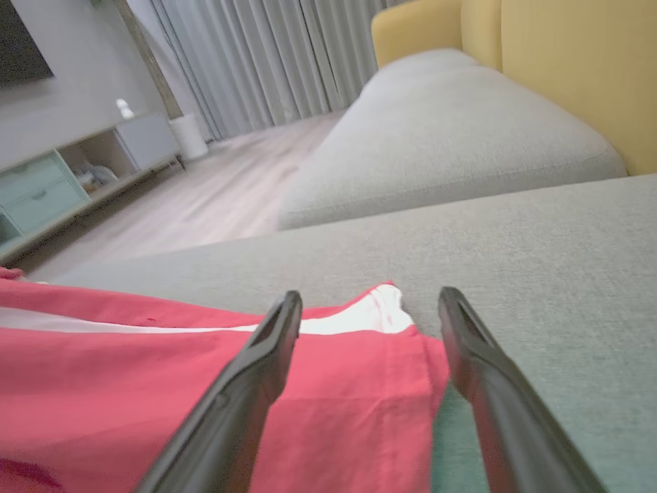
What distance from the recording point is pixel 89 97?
8.921ft

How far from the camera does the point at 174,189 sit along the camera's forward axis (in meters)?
2.550

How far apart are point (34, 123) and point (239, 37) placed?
6.358 ft

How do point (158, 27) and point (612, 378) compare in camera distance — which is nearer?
point (612, 378)

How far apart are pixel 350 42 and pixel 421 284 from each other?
3.600m

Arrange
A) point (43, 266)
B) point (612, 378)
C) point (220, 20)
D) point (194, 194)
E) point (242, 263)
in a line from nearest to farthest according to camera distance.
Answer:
point (612, 378), point (242, 263), point (43, 266), point (194, 194), point (220, 20)

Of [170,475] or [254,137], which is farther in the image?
[254,137]

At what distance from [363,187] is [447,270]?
32.8cm

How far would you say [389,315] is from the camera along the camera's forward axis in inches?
7.09

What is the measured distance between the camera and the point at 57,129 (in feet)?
8.091

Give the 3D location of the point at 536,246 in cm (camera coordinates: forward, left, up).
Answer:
(22.8, -14.8, 0.0)

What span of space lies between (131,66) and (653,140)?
3.689m

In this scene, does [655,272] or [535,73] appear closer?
[655,272]

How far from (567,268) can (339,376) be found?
0.161 metres

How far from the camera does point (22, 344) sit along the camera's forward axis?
172 mm

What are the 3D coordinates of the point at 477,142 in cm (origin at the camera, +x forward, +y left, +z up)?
(52.4, -23.5, 16.4)

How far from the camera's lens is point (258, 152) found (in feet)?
9.328

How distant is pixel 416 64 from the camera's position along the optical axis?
173.7 centimetres

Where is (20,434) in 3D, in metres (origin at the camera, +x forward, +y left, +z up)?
(0.143, 0.129, -0.079)

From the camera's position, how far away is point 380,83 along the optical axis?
4.873 ft

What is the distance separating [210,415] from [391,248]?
0.234 metres

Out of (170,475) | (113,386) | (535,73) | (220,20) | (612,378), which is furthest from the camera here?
(220,20)

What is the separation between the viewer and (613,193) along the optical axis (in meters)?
0.269
